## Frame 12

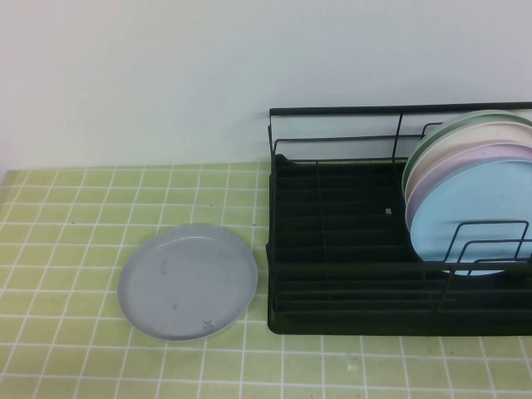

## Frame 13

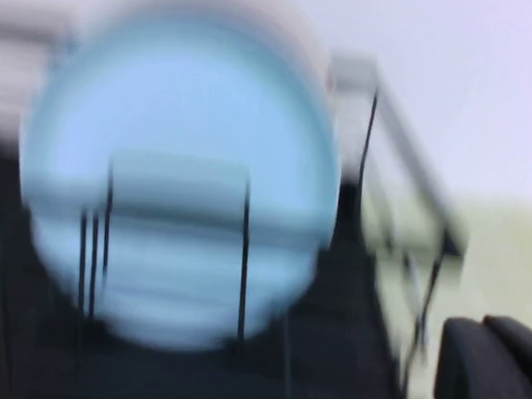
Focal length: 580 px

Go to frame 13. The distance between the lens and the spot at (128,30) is 301 millimetres.
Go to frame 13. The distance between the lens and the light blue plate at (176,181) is 336 millimetres.
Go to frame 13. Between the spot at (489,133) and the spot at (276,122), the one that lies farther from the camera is the spot at (489,133).
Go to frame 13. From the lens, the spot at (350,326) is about 371 millimetres away.
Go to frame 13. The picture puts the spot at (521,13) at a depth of 488 millimetres.
